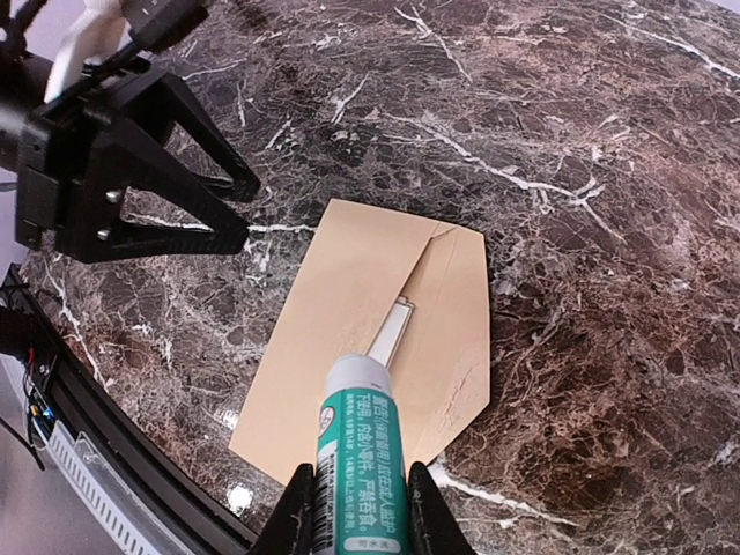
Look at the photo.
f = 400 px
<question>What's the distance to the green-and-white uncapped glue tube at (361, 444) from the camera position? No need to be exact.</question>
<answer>8 centimetres</answer>
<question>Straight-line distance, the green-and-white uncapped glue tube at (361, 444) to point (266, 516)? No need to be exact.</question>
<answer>23 centimetres</answer>
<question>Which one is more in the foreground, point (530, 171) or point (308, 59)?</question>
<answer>Point (530, 171)</answer>
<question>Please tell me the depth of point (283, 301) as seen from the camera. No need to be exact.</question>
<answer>31 centimetres</answer>
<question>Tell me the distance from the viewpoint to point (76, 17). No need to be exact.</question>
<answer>45 centimetres</answer>
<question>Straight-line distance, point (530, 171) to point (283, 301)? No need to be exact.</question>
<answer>22 centimetres</answer>
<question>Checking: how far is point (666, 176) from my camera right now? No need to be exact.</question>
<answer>24 centimetres</answer>
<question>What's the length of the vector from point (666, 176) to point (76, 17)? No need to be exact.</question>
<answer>83 centimetres</answer>
